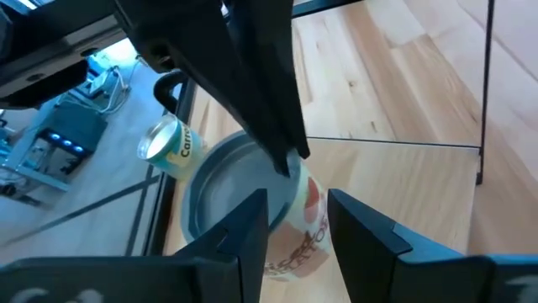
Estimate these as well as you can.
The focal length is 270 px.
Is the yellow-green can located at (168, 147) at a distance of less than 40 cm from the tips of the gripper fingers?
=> yes
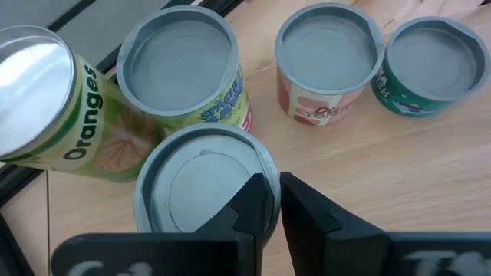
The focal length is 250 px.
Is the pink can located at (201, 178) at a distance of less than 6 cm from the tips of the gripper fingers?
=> yes
